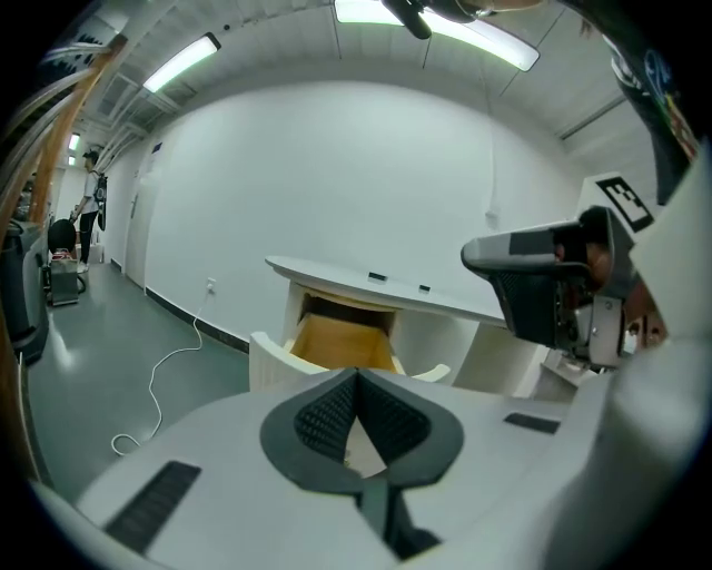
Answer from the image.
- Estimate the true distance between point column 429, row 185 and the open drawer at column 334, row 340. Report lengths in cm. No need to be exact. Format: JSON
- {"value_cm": 97}
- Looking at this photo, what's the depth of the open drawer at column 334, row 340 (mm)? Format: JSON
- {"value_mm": 477}
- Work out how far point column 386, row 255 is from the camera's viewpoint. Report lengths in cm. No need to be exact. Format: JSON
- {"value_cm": 91}
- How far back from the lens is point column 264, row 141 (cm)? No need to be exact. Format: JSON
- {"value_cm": 90}
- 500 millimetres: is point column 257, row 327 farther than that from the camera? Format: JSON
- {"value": true}
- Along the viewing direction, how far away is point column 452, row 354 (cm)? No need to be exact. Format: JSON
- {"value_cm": 92}
